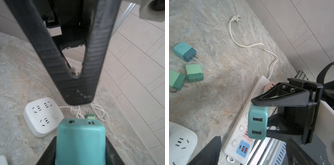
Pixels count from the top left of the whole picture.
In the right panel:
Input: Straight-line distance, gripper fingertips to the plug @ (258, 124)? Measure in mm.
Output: about 29mm
